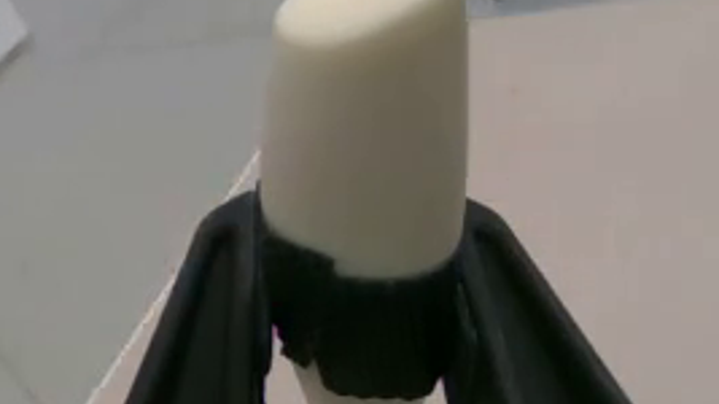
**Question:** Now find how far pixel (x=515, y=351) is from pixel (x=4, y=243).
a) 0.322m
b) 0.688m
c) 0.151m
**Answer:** b

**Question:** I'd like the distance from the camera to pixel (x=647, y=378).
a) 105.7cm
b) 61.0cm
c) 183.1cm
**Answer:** b

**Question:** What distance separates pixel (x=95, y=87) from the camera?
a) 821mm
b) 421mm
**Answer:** a

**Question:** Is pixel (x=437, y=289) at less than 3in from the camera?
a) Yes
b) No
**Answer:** b

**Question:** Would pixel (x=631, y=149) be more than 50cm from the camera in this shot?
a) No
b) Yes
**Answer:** b

